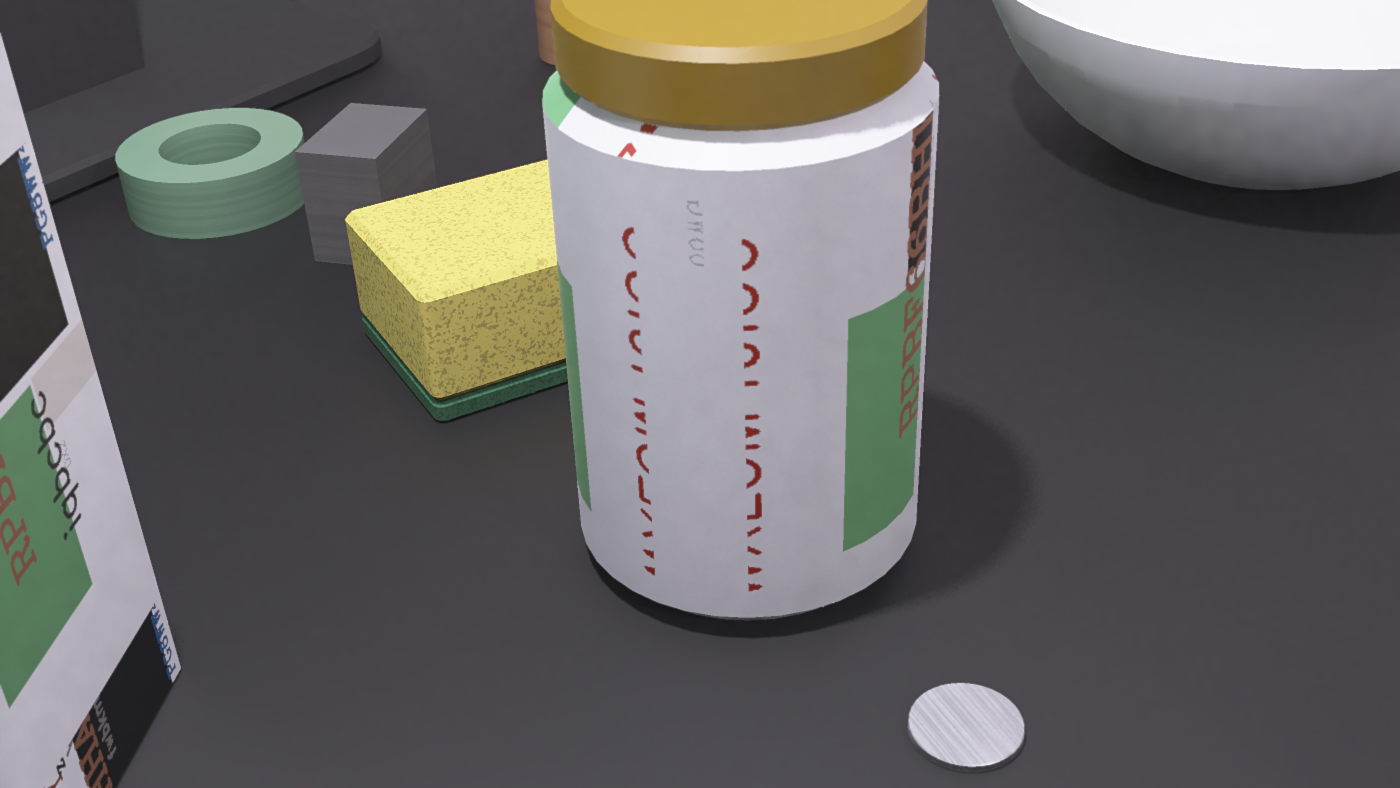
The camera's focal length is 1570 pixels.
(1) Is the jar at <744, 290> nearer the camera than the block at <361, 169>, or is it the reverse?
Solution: jar
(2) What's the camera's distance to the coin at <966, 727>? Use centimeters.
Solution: 30.0
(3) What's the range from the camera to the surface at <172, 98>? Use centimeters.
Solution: 56.0
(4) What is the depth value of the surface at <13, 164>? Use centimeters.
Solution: 25.4
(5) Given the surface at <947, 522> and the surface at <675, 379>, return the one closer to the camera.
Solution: surface at <675, 379>
